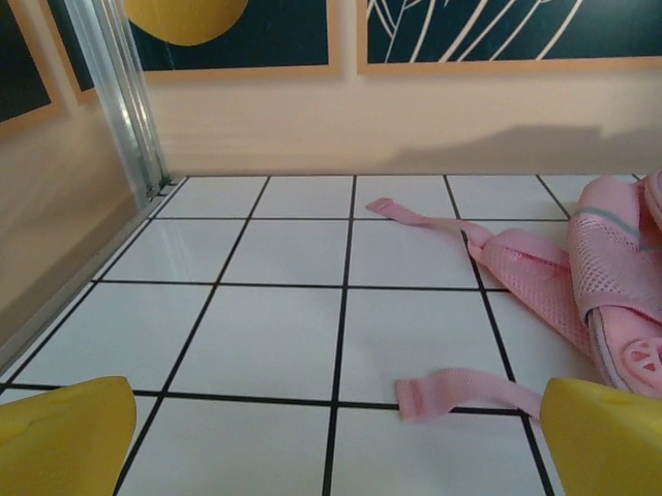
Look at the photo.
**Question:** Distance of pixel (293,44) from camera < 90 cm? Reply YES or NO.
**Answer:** YES.

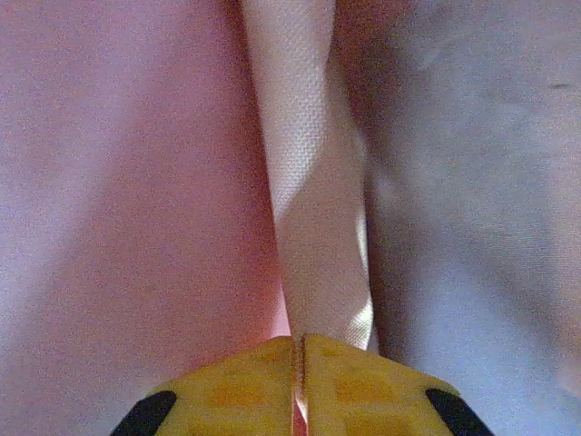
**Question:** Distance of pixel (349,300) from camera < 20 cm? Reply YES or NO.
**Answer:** YES.

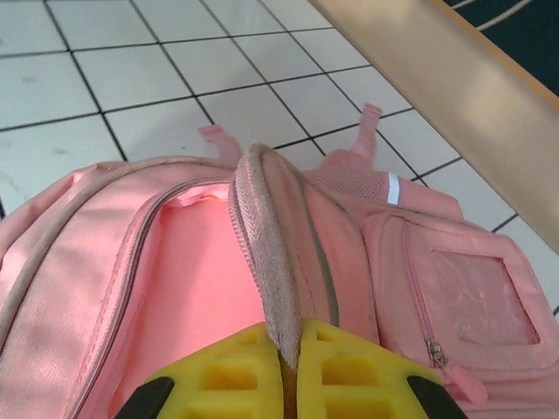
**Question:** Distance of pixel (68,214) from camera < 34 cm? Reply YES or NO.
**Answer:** YES.

